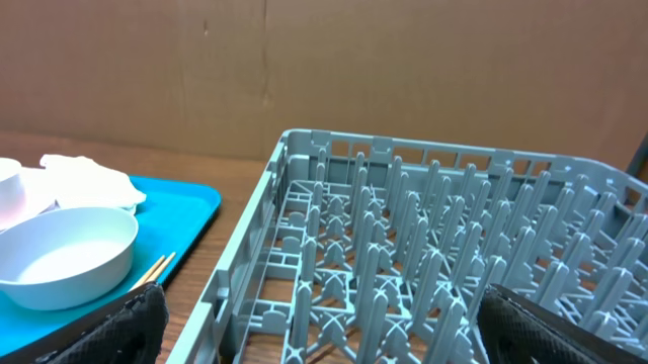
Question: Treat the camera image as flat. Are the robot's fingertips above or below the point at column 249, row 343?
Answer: above

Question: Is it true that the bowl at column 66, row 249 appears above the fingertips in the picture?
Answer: yes

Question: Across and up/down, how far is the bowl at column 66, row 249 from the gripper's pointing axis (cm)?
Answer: 27.1 centimeters left, 13.8 centimeters down

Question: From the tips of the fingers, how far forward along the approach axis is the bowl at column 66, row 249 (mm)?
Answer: 209 millimeters

